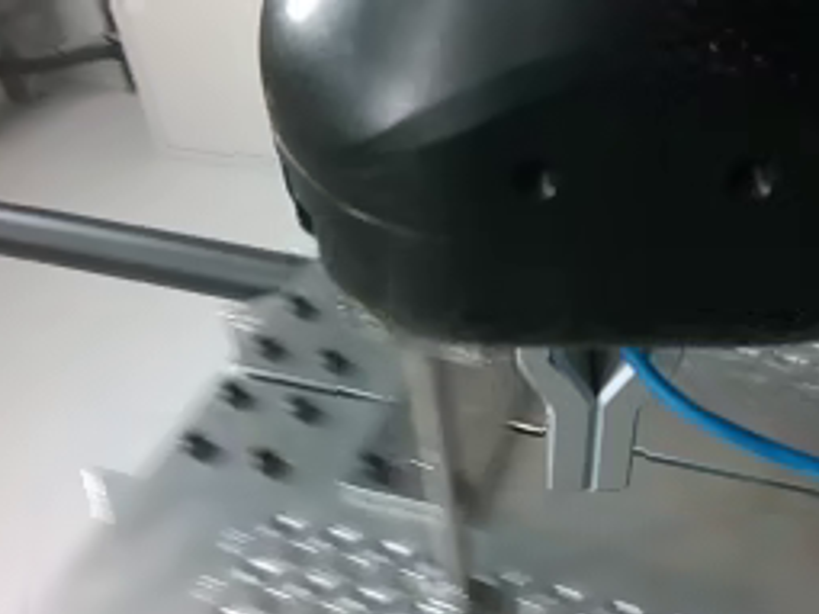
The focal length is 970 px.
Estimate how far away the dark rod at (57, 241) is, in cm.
52.2
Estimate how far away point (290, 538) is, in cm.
33.8
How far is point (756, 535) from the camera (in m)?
0.33
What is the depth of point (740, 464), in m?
0.36
